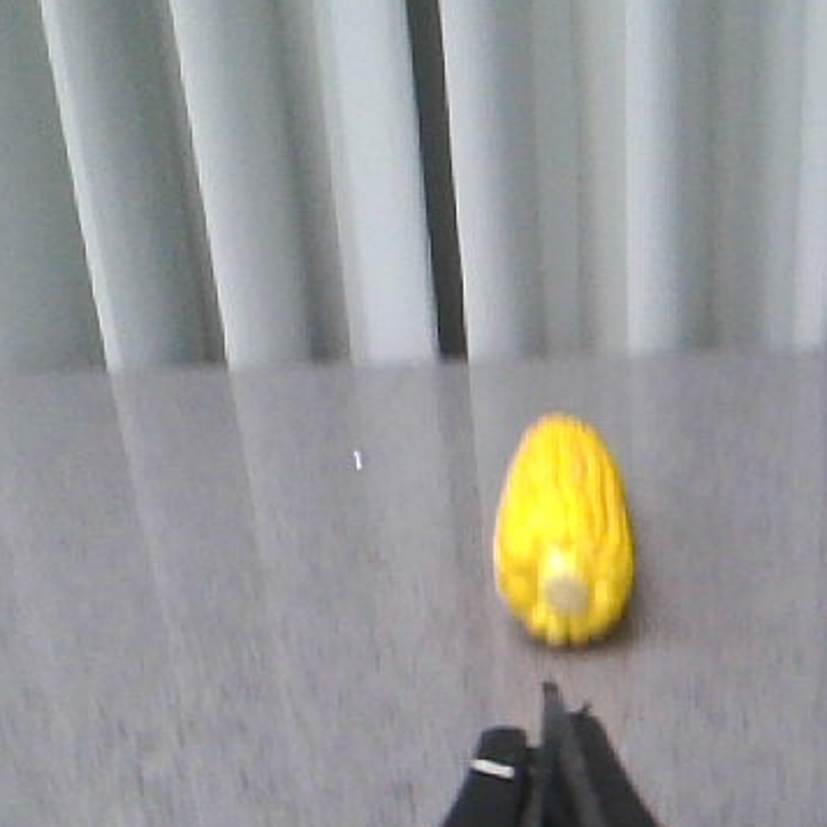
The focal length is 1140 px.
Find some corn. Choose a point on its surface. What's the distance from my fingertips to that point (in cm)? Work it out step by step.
Where the fingertips would meet: pixel (554, 811), depth ~ 11.7 cm
Corn: pixel (561, 550), depth ~ 38.5 cm
Forward = object depth - fingertip depth = 38.5 - 11.7 = 26.8 cm
Right of the fingertips ~ 0.9 cm
Down from the fingertips ~ -1.5 cm
Distance = sqrt(forward**2 + right**2 + down**2) = sqrt(26.8**2 + 0.9**2 + (-1.5)**2) = 26.9 cm
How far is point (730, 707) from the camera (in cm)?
36.3
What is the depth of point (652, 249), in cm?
73.5
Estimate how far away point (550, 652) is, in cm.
40.3
